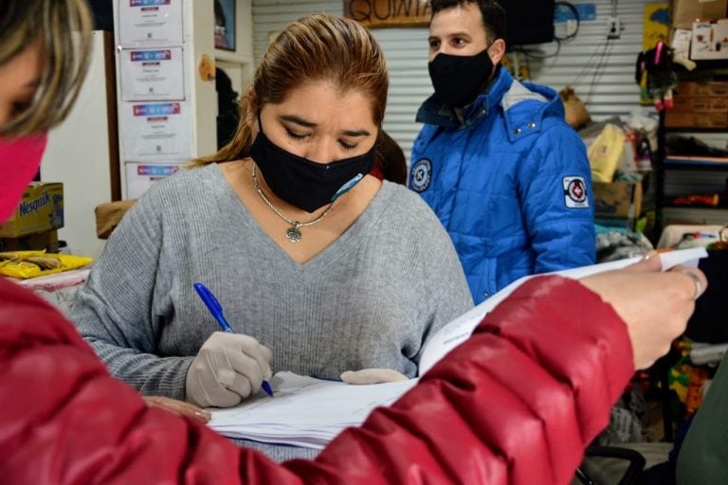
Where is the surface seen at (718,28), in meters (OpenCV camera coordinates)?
(2.76, -1.67, 5.52)

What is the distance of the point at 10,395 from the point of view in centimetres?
55

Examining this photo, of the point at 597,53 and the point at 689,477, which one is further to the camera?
the point at 597,53

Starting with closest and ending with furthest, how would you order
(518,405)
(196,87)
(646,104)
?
(518,405) → (196,87) → (646,104)

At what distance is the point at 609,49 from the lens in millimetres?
6531

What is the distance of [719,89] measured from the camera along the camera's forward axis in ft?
18.9

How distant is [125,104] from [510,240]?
2.75 m

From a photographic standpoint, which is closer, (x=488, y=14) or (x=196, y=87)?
(x=488, y=14)

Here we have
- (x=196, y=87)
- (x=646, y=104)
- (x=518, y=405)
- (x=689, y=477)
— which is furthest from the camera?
(x=646, y=104)

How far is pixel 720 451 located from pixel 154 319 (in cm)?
138

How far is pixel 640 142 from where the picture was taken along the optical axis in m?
5.91

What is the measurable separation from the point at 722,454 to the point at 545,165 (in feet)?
4.22

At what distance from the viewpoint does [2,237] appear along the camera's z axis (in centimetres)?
327

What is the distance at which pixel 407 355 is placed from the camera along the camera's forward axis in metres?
1.58

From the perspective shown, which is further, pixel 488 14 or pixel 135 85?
pixel 135 85

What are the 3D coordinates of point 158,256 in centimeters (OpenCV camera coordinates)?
(-44, 3, 150)

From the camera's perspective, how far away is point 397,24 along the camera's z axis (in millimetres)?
6895

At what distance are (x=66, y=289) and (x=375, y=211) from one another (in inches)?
59.9

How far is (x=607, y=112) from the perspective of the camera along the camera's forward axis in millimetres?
6559

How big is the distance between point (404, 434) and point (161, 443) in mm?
222

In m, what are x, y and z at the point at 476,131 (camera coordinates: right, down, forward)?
(0.47, -0.46, 2.94)

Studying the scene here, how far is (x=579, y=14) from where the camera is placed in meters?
6.57

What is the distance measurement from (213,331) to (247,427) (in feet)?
1.27
